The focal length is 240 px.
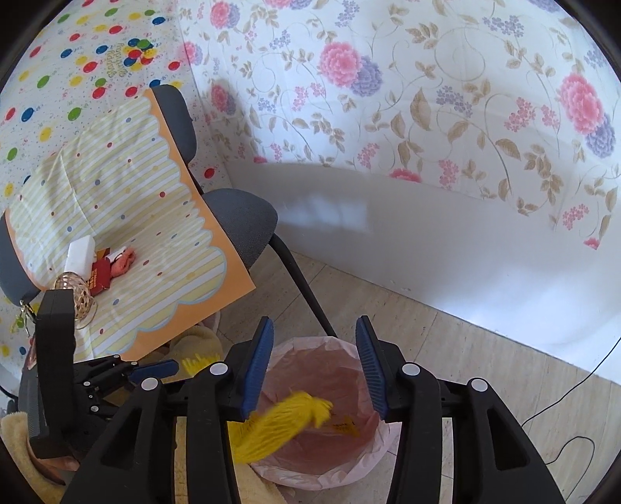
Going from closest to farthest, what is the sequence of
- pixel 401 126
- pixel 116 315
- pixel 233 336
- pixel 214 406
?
pixel 214 406
pixel 116 315
pixel 401 126
pixel 233 336

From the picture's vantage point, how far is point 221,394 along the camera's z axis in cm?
6.4

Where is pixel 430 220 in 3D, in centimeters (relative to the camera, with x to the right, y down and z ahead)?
(27.8, -10.5, 51.5)

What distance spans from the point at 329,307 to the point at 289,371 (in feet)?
1.253

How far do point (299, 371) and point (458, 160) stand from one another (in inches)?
20.78

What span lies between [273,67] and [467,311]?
2.891 ft

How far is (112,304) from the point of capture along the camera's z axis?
28.9 centimetres

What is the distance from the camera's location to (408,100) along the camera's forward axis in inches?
14.02

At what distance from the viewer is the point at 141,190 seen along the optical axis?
0.464 meters

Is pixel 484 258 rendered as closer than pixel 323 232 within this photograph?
Yes

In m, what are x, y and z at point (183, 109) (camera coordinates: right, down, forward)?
(-0.330, -0.395, 0.450)

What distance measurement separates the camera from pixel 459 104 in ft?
0.977

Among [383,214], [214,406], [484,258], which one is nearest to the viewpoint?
[214,406]

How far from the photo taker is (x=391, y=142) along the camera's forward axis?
1.472 ft

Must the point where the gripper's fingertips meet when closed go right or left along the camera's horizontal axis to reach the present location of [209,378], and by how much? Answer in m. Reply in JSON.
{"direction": "left", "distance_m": 0.036}

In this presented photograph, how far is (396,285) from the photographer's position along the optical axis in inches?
29.52

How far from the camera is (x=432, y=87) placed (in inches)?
12.06

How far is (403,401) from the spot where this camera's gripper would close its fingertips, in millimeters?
73

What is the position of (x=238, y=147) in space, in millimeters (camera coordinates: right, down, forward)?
(-272, -429, 772)

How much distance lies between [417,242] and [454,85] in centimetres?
40.1

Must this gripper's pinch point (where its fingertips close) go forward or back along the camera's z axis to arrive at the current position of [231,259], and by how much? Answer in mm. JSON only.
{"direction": "forward", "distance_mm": 186}

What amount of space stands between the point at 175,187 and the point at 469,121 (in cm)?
67.1

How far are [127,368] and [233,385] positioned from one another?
186mm

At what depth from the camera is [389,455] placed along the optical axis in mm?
441

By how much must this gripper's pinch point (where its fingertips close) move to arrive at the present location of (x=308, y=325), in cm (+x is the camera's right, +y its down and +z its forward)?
(-1.5, 16.1, 62.6)

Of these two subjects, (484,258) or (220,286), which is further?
(484,258)

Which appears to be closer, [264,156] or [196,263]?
[196,263]
